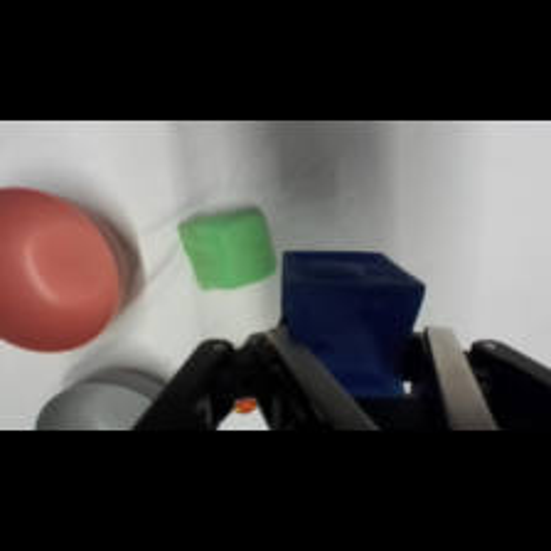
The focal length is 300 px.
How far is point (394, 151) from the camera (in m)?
0.316
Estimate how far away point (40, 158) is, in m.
0.325
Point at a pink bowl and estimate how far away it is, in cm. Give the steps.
Location: (65, 274)
Opposite edges: (63, 202), (63, 350)
Size in the image = 350 − 202 = 148 px
True size ≈ 16.2 cm
Distance = focal length × true size ÷ size in the image = 300 × 16.2 ÷ 148 = 32.8 cm
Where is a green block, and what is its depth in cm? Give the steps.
Location: (234, 249)
Opposite edges: (191, 259), (270, 239)
Size in the image = √((270 − 191)² + (259 − 239)²) = 81 px
True size ≈ 9.1 cm
Distance = focal length × true size ÷ size in the image = 300 × 9.1 ÷ 81 = 33.7 cm
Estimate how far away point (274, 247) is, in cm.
34.5
